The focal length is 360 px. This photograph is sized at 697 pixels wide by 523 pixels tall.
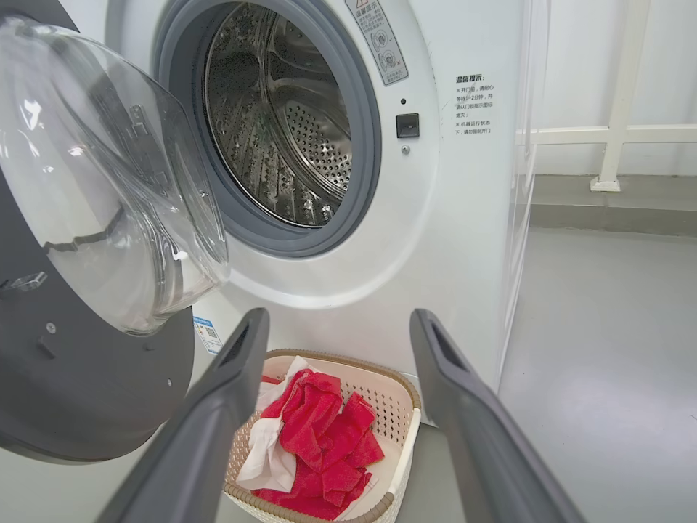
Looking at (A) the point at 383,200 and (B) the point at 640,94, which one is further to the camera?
(B) the point at 640,94

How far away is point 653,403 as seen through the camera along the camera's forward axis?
554 millimetres

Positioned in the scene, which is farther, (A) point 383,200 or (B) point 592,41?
(B) point 592,41

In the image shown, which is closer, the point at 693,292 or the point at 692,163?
the point at 693,292

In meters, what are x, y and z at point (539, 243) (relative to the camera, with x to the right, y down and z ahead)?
(0.496, -0.048, 0.969)

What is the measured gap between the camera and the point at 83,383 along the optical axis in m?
0.202

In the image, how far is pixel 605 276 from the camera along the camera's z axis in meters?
0.822

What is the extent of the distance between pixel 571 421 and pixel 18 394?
0.650 meters

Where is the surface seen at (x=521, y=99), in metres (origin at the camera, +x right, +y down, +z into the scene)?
(0.141, -0.133, 0.300)

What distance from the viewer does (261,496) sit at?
17.34 inches

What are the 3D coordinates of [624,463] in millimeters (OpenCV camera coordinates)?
(365, 267, 487)

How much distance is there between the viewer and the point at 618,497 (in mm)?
453

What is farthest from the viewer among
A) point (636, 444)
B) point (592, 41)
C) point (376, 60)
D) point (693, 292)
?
point (592, 41)

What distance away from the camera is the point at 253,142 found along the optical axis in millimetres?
679

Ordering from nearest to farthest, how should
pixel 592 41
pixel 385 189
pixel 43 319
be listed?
pixel 43 319 → pixel 385 189 → pixel 592 41

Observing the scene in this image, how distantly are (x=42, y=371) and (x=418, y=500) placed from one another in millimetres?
474

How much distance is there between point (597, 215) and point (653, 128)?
0.243m

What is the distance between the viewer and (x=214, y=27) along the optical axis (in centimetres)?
42.7

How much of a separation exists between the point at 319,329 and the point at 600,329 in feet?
1.775

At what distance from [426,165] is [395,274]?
129 mm

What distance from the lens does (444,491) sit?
487 mm

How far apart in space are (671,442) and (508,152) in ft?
1.639

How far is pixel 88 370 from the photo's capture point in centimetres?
20.8
